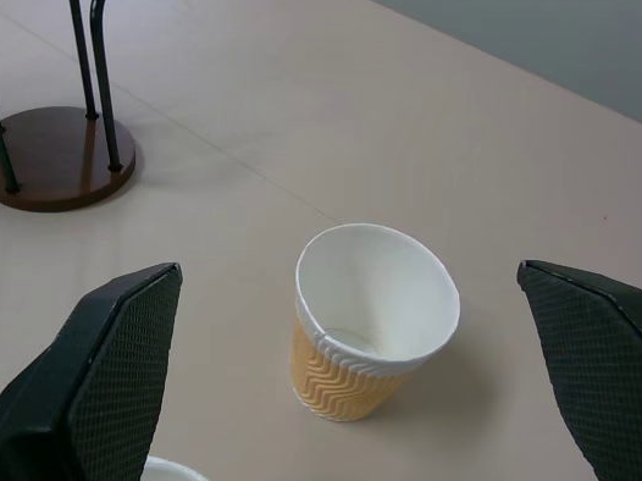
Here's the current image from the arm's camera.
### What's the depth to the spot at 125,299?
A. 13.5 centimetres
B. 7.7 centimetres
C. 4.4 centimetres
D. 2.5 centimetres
B

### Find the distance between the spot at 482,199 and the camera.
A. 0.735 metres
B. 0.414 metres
B

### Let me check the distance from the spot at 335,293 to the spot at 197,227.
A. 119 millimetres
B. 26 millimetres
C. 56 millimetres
A

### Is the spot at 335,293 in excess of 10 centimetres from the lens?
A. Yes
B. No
A

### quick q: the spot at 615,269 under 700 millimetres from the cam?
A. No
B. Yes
B

